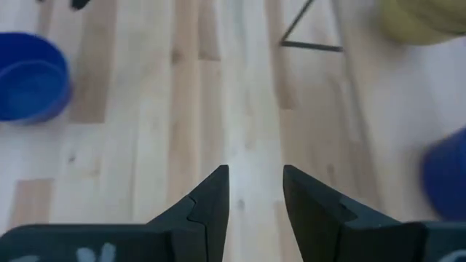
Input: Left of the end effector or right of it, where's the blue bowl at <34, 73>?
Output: left
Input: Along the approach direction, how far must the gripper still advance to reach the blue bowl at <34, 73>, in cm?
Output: 23.0cm
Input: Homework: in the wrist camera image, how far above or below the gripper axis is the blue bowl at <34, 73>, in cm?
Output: up: 1.8cm
